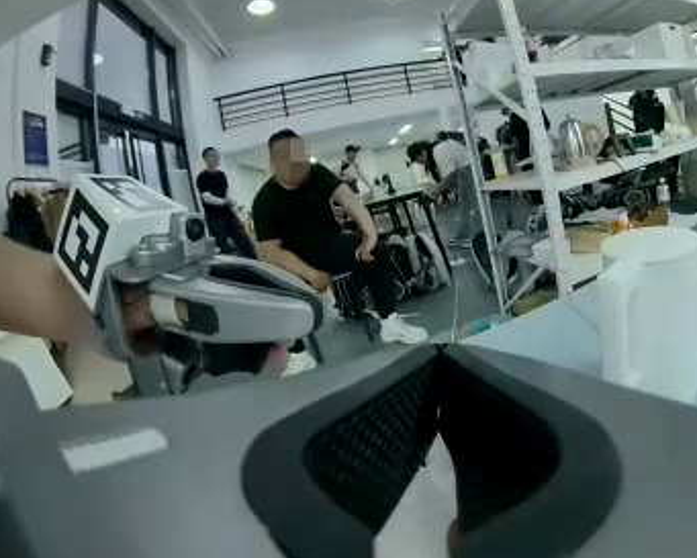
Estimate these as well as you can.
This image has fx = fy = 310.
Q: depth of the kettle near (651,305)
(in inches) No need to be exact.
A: 10 in, roughly.
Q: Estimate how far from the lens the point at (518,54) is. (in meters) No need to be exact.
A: Approximately 0.74 m.
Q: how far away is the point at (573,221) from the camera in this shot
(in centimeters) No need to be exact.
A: About 119 cm from the camera.
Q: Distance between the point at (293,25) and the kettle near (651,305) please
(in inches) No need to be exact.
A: About 315 in, straight-line.
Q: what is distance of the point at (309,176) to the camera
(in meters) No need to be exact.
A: Around 1.62 m.
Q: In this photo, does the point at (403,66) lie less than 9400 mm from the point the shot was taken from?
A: yes
